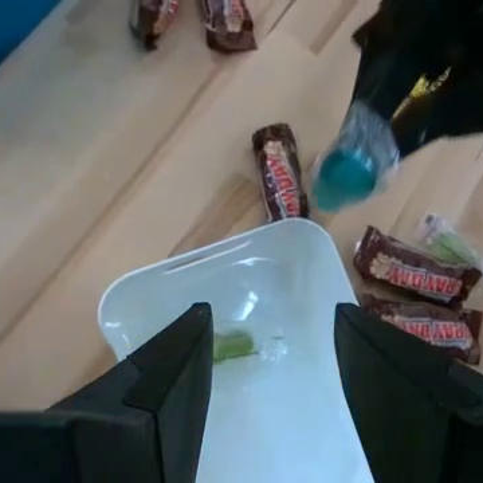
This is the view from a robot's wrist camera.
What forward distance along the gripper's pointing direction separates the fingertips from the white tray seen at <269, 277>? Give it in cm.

19.2

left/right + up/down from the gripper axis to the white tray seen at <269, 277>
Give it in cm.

1.3 to the right, 7.4 down

